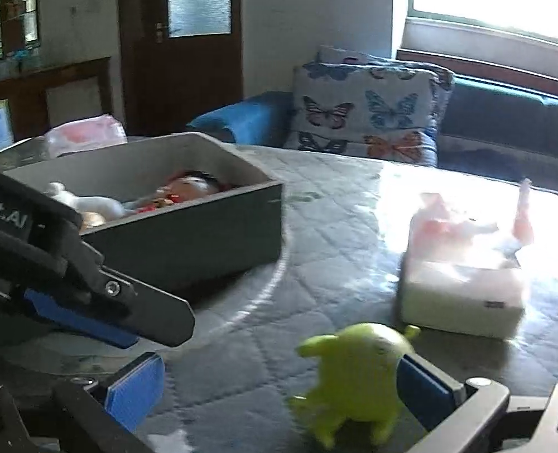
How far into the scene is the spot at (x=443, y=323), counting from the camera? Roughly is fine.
About 26 cm

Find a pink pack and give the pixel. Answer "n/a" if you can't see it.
(x=88, y=131)

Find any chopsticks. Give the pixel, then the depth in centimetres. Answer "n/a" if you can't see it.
n/a

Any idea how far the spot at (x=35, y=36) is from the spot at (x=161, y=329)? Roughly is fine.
About 344 cm

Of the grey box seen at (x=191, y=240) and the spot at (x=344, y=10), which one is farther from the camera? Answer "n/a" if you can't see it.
The spot at (x=344, y=10)

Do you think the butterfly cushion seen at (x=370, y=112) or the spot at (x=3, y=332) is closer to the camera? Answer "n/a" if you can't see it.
The spot at (x=3, y=332)

